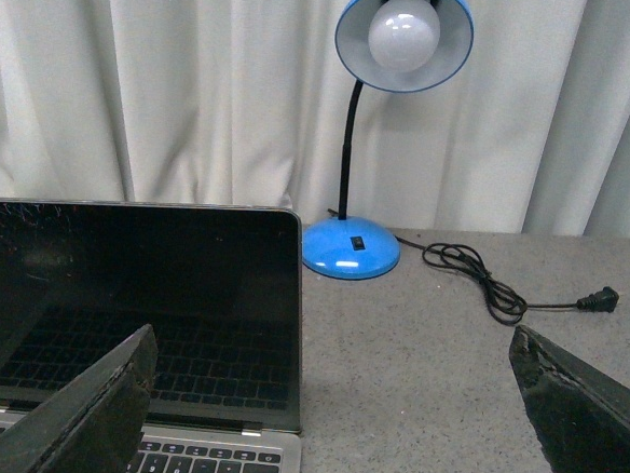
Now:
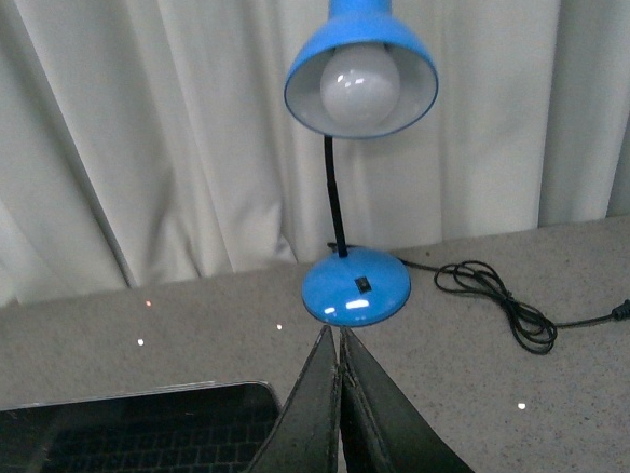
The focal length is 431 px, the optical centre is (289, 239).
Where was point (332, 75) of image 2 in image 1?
[383, 16]
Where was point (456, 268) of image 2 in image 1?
[444, 249]
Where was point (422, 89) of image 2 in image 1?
[454, 52]
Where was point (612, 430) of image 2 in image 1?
hidden
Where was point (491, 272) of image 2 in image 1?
[475, 256]
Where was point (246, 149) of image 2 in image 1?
[275, 99]
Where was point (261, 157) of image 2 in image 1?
[287, 110]
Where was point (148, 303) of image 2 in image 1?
hidden
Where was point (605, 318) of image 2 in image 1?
[570, 306]
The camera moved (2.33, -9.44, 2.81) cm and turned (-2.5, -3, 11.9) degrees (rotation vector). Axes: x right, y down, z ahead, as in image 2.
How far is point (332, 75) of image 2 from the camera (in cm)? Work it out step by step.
Match in image 1: (383, 16)
Lens distortion: small
With the camera's turn undone = (383, 16) rotated by (2.5, 3, -11.9) degrees = (357, -28)
Shift in y = -28 - 75 = -103 px
Pixels from centre = -28 - 239 = -267 px
Depth = (focal length × move down - pixels from centre × move ahead) / shift = (431 × (-9.44) - (-267) × 2.81) / (-103) = (-4068.64 - (-750.27)) / (-103) = -3318.37 / (-103) = 32.2 cm
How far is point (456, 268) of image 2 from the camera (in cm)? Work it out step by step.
Match in image 1: (444, 249)
Lens distortion: small
With the camera's turn undone = (444, 249) rotated by (2.5, 3, -11.9) degrees = (467, 195)
Shift in y = 195 - 268 = -73 px
Pixels from centre = 195 - 239 = -44 px
Depth = (focal length × move down - pixels from centre × move ahead) / shift = (431 × (-9.44) - (-44) × 2.81) / (-73) = (-4068.64 - (-123.64)) / (-73) = -3945 / (-73) = 54.0 cm
